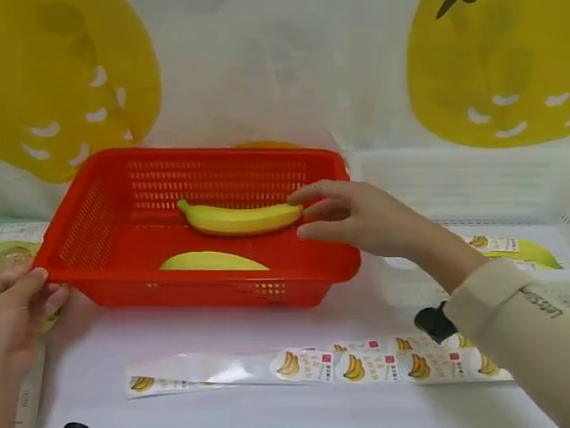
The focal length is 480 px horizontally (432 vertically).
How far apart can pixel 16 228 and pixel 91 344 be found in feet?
0.738

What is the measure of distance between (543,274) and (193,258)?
430 mm

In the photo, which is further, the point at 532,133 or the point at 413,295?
the point at 532,133

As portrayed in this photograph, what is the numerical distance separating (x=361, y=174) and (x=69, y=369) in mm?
447

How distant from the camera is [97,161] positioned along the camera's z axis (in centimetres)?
65.7

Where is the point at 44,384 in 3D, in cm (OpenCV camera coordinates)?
(-26.1, 20.4, 49.3)

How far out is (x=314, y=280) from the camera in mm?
580

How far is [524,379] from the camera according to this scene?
327 mm

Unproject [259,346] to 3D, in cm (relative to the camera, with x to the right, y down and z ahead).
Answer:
(-3.0, 16.6, 52.7)

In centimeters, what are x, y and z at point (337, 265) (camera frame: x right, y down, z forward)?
(6.6, 7.2, 60.2)

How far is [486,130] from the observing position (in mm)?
664

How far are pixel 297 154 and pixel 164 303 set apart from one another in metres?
0.280

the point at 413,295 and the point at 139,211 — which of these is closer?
the point at 413,295

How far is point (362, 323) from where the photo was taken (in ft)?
1.812

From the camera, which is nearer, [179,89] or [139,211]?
[179,89]

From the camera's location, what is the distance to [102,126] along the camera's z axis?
0.650 m

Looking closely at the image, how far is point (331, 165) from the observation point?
0.645 m

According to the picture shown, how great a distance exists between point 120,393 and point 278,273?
234mm

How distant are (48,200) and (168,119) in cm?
21.6

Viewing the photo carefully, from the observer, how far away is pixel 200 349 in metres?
0.523

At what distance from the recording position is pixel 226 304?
1.851 ft
